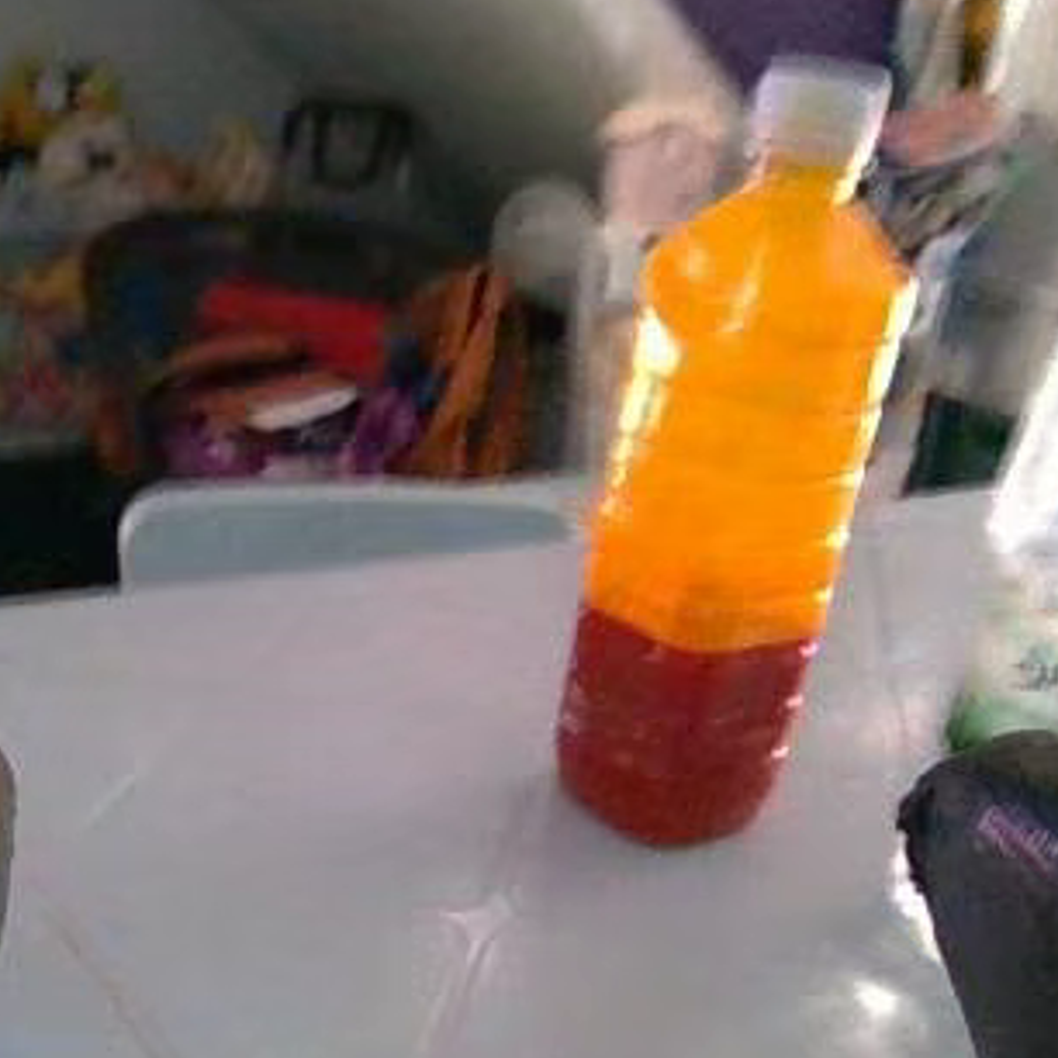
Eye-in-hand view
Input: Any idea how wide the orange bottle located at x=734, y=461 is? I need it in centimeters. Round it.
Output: 6
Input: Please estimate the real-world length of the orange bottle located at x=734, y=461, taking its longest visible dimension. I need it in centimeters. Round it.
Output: 20
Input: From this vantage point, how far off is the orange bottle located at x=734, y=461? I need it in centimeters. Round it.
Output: 34
